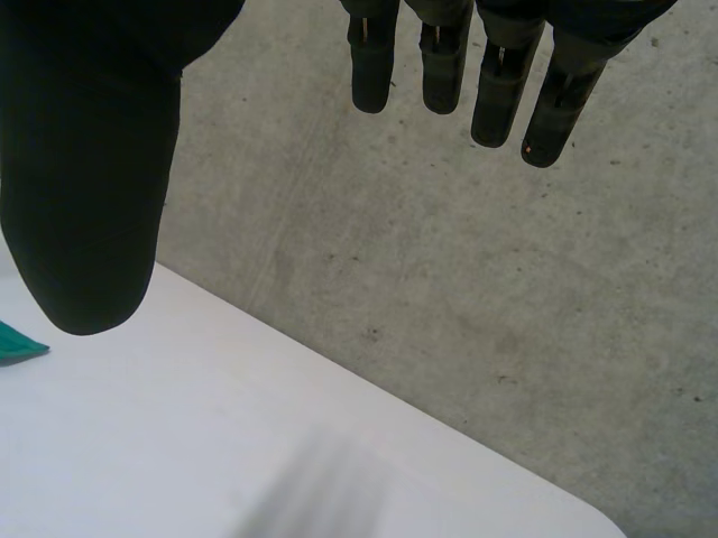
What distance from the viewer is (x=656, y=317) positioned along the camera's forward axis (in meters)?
0.588

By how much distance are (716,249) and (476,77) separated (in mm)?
382

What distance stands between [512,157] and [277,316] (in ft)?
1.425

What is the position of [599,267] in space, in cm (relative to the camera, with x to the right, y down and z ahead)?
(33.3, 0.3, 59.8)

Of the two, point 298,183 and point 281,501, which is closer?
point 281,501

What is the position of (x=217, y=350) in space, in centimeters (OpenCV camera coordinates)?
(-18.3, 11.3, 58.6)

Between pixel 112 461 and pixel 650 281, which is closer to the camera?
pixel 112 461

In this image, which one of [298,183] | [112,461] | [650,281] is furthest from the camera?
[298,183]

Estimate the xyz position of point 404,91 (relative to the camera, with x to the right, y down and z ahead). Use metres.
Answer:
(0.071, -0.251, 0.635)

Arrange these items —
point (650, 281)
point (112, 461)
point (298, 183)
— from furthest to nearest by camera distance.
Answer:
1. point (298, 183)
2. point (650, 281)
3. point (112, 461)

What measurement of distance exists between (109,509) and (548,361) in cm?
55.4

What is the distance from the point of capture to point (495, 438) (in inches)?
26.19

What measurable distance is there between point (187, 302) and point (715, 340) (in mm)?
739

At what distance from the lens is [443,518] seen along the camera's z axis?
1.527 ft

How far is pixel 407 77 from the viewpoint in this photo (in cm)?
63.1

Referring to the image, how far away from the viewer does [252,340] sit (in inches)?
25.95

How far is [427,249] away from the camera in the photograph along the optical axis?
0.655 metres

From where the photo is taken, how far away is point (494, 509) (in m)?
0.521

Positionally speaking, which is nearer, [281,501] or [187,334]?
[281,501]

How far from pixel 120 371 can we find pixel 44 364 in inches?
2.69

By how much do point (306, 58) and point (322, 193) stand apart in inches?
8.00

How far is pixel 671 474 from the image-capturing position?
0.608 m

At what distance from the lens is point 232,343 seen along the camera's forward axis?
624 mm
